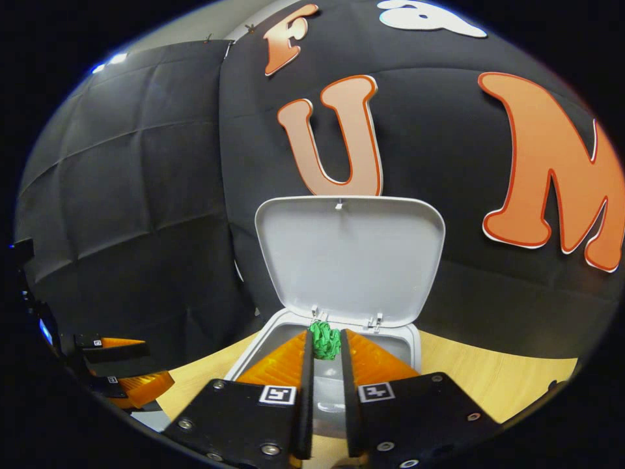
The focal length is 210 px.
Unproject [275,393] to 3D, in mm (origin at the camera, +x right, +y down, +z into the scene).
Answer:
(-16, 75, 62)

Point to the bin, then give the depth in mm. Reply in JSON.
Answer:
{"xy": [408, 339], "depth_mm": 215}

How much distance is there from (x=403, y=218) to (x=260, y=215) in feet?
0.481

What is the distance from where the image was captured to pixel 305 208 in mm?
204

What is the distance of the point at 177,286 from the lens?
617 millimetres

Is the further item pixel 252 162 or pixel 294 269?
pixel 252 162

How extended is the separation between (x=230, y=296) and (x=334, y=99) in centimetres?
83.9

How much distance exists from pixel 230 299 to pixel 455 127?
94.1 cm

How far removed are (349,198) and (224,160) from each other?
63.5cm

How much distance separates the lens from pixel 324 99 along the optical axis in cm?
31.9

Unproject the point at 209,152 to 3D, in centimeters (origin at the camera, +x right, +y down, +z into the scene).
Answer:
(-38.1, -34.5, 65.5)

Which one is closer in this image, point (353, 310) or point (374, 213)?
point (374, 213)

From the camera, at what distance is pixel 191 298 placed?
0.658 m

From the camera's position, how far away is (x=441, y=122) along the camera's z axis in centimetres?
22.3

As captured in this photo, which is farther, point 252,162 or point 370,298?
point 252,162

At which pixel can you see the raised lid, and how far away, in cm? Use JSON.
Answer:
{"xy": [349, 260], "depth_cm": 22.2}

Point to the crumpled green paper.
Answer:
[325, 340]

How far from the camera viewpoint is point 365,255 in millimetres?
212

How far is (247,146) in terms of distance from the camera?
574mm

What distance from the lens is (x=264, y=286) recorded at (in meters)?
0.716
